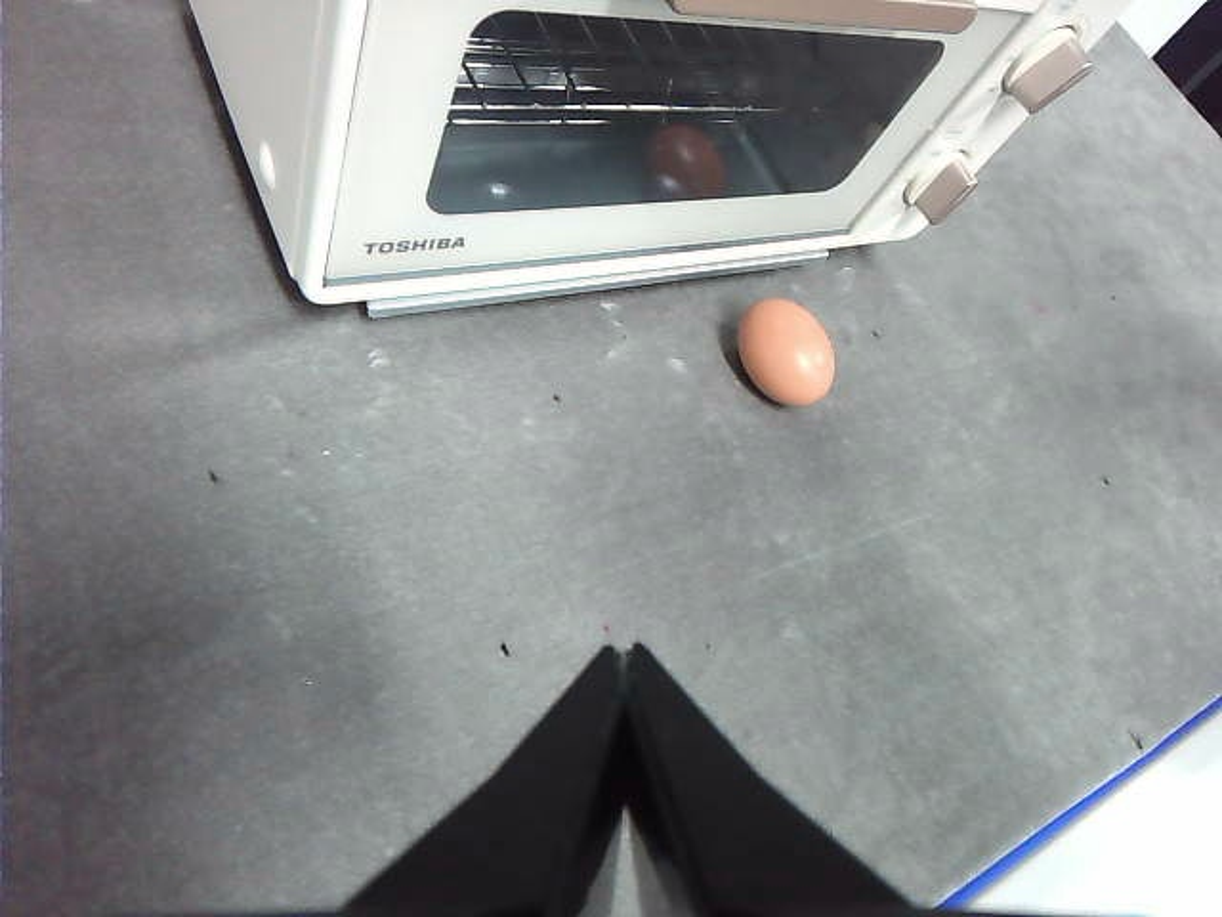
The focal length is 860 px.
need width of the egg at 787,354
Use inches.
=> 1.9 in.
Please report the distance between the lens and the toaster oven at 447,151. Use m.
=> 0.301 m.
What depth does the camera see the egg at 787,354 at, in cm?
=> 43.3 cm.
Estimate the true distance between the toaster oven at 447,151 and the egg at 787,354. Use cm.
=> 20.1 cm.
